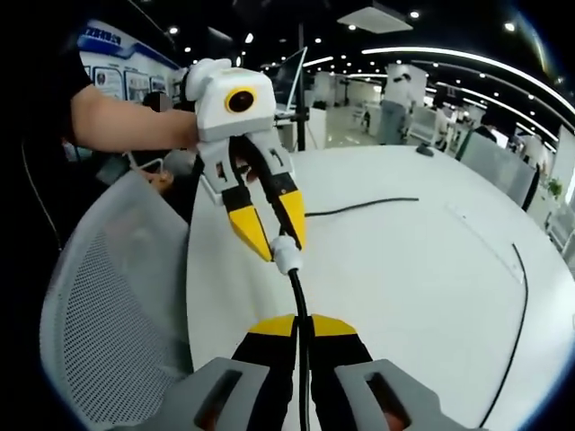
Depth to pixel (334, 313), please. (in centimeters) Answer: 20.5 cm.
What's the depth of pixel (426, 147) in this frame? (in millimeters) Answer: Approximately 710 mm.
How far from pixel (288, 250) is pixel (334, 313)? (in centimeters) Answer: Roughly 11.9 cm in a straight line.
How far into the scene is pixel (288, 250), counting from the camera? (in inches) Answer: I'd say 5.6 in.
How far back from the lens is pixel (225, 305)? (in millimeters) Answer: Looks like 215 mm.
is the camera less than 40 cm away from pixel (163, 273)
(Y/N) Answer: Y.
